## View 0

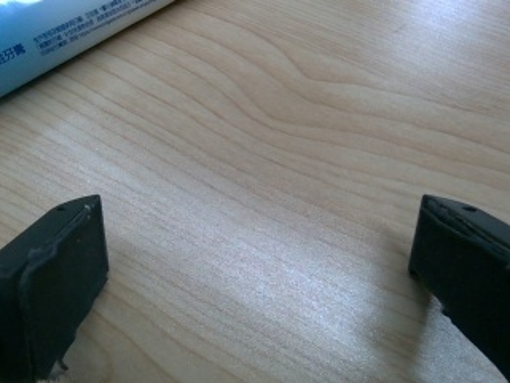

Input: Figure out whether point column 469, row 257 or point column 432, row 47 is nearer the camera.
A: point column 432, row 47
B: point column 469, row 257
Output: B
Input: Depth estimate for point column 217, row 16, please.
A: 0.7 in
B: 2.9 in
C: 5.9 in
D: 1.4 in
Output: C
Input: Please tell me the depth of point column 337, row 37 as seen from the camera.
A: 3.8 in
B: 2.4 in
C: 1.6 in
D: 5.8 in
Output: D
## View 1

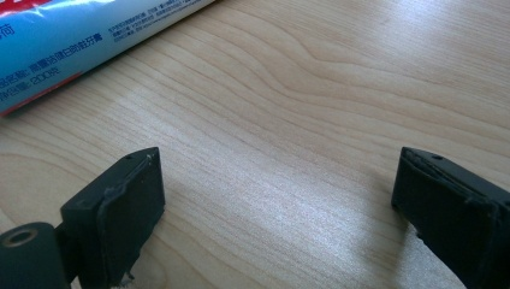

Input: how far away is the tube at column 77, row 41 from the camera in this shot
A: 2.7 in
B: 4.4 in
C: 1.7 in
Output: B
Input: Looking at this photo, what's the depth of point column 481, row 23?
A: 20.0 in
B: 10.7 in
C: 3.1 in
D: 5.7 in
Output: D
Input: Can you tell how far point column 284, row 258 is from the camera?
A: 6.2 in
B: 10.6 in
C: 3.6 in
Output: C
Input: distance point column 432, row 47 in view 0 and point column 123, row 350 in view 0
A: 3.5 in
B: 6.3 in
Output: B
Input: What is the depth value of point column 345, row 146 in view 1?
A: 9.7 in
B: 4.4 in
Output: B
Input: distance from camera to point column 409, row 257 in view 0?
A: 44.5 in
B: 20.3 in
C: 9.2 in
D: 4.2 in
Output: D
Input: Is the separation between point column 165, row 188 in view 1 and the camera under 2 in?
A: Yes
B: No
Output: B
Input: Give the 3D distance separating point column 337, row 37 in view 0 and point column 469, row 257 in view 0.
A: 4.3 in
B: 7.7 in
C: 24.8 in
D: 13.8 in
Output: A
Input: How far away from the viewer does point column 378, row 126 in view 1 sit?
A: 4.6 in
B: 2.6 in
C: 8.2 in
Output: A
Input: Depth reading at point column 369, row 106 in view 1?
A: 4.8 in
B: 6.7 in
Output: A
